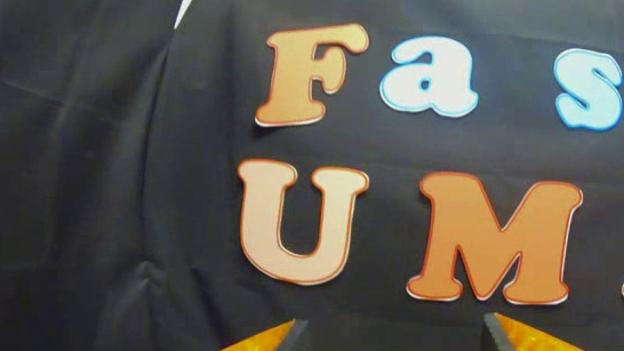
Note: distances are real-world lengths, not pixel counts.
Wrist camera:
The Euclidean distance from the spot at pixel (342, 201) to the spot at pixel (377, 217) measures eight centimetres.
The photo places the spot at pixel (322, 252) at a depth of seventy-five centimetres.
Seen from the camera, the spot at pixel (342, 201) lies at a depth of seventy-five centimetres.
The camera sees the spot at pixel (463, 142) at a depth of sixty-nine centimetres.
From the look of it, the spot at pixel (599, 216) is fifty-six centimetres from the camera.
